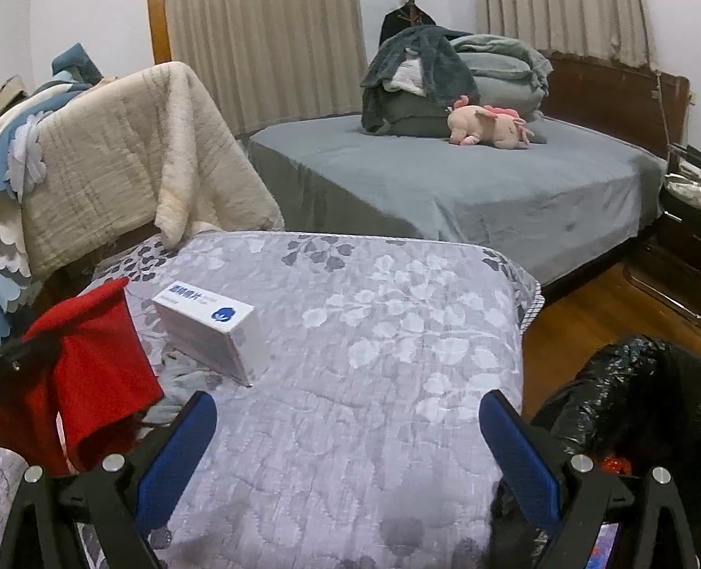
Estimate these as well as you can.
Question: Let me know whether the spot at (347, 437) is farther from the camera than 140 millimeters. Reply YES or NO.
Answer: YES.

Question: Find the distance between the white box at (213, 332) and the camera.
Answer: 213 millimeters.

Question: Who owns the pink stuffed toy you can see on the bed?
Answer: I can't tell from the photo.

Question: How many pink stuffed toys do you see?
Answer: I see one pink stuffed toy.

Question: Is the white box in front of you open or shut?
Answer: The white box looks shut.

